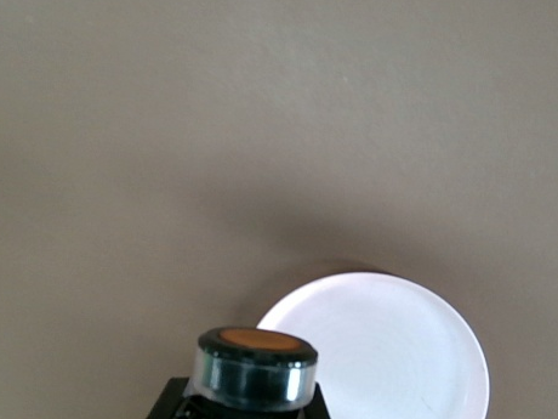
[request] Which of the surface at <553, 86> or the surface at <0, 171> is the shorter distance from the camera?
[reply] The surface at <553, 86>
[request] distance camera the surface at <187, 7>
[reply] Approx. 13.6 inches
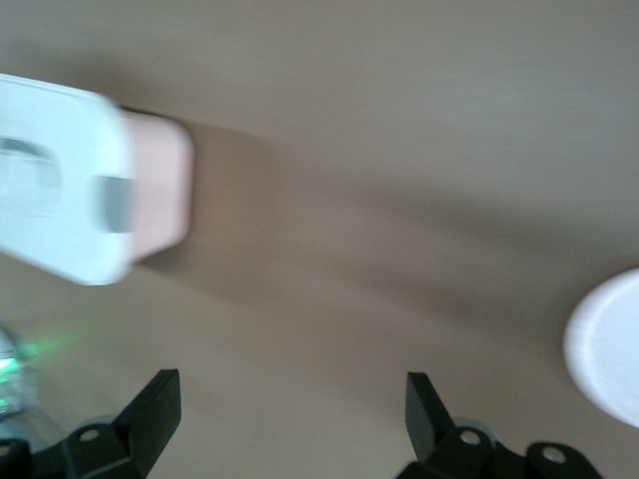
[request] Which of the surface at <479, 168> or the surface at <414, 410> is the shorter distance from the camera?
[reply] The surface at <414, 410>
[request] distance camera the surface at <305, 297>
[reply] Approx. 21.8 inches
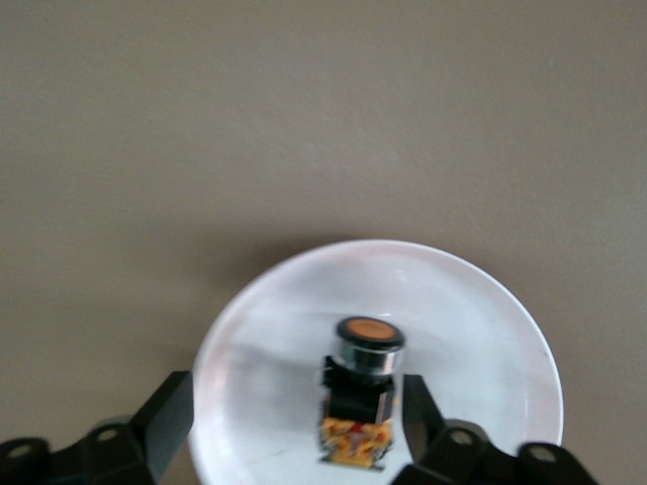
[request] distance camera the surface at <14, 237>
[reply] Approx. 8.3 inches
